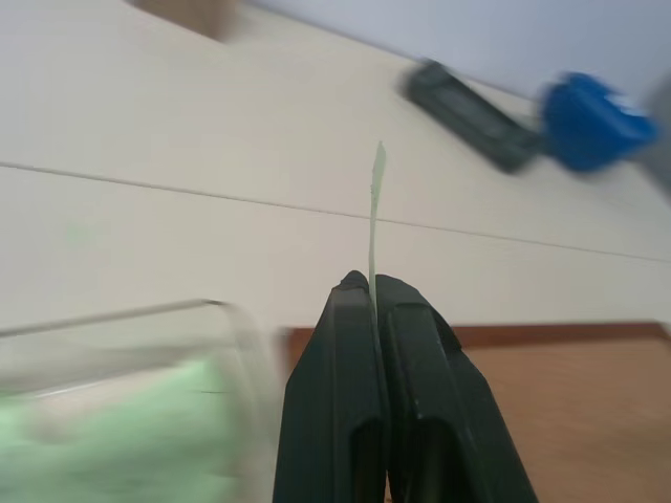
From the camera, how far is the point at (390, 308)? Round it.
Roughly 8 cm from the viewpoint.
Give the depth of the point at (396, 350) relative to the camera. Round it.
Looks like 7 cm.
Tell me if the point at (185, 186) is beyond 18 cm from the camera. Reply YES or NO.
YES.
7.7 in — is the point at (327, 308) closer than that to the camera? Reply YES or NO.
YES.
